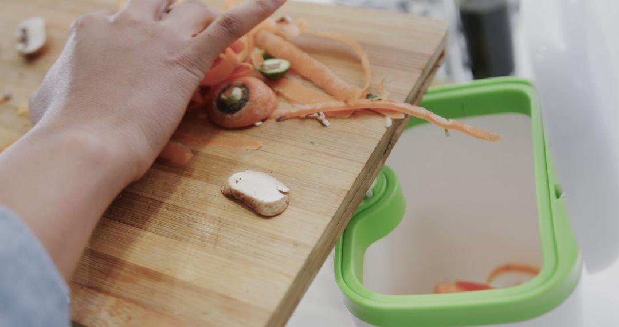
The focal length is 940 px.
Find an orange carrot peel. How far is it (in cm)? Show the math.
Position in the image: (392, 106)
Opposite edges: (271, 117), (500, 136)
Span in the image = sqrt((500 - 271)**2 + (136 - 117)**2) = 230 px
Real span ~ 13.8 cm
Depth = focal length * real span / span in the image = 940 * 13.8 / 230 = 56.4 cm
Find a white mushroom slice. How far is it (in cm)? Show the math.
Position in the image: (258, 192)
Opposite edges: (226, 180), (289, 202)
Span in the image = sqrt((289 - 226)**2 + (202 - 180)**2) = 67 px
Real span ~ 3.7 cm
Depth = focal length * real span / span in the image = 940 * 3.7 / 67 = 51.9 cm
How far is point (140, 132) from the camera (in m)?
0.54
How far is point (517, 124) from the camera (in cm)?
63.7
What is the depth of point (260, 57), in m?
0.62
